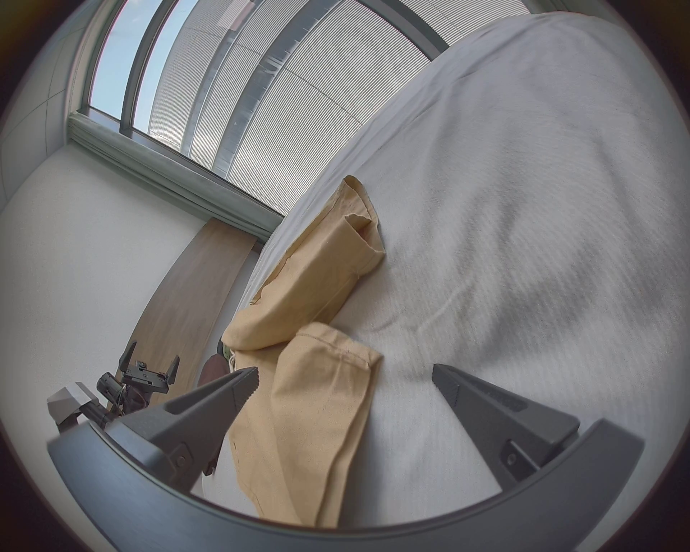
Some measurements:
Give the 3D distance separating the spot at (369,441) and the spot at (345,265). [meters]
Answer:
0.108 m.
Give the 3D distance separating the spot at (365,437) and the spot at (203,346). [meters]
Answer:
1.065 m.
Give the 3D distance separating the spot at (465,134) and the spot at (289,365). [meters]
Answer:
0.240 m.
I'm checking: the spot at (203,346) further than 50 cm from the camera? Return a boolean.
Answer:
True
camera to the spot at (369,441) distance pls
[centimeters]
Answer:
7.9 cm.
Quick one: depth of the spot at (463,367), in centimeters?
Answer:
6.4 cm.
